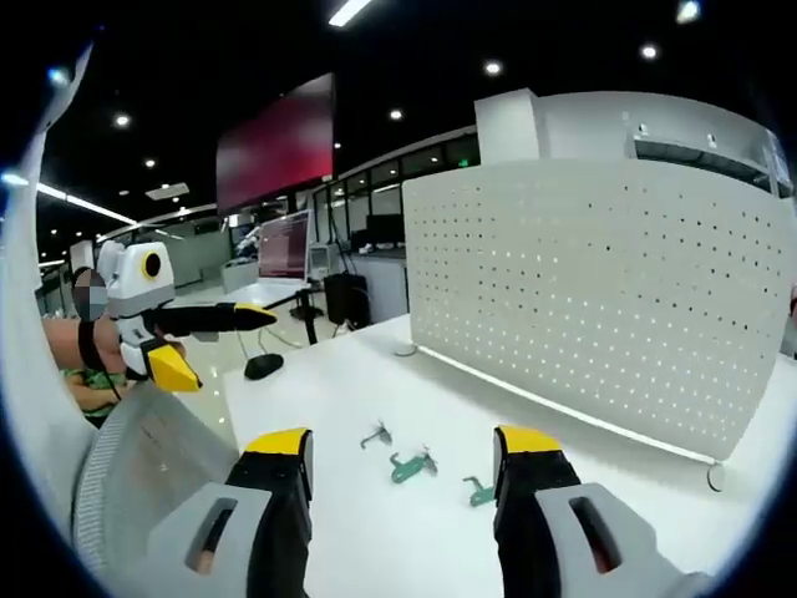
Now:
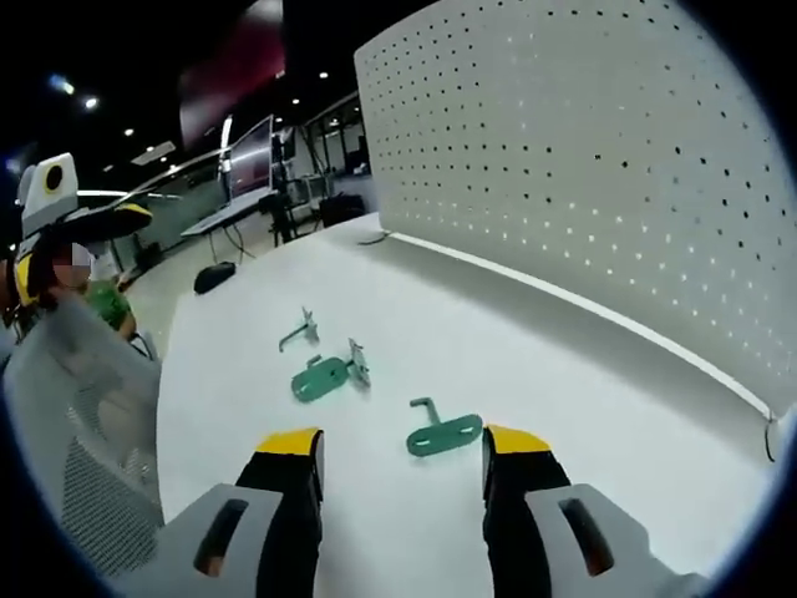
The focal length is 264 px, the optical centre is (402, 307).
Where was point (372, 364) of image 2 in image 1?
[435, 457]
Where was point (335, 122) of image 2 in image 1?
[340, 192]
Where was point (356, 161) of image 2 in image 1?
[362, 241]
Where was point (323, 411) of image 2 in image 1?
[410, 488]
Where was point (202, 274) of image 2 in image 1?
[252, 363]
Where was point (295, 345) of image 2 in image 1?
[375, 444]
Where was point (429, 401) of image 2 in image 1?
[474, 478]
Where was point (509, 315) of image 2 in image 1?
[517, 421]
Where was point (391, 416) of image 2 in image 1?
[454, 487]
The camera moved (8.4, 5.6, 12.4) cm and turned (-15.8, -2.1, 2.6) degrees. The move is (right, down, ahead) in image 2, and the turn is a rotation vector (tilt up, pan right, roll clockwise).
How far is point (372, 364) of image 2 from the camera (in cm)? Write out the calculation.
In image 1: (435, 457)
Lens distortion: too large to triangulate
Estimated depth: about 20.8 cm
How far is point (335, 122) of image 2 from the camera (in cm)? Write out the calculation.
In image 1: (340, 192)
Lens distortion: too large to triangulate
Estimated depth: about 416.1 cm
